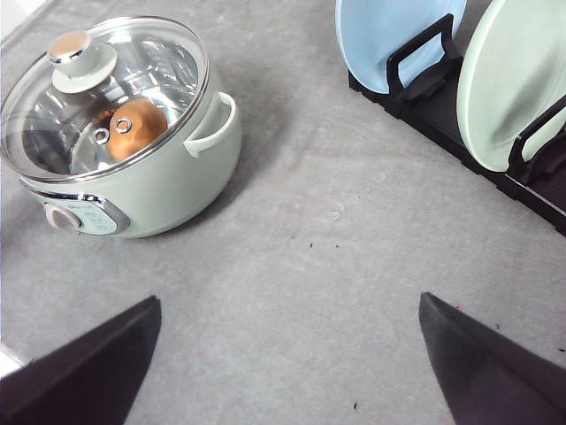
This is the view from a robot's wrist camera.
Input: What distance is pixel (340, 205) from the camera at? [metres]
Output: 0.467
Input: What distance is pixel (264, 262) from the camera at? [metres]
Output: 0.445
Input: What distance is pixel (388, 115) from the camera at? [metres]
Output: 0.524
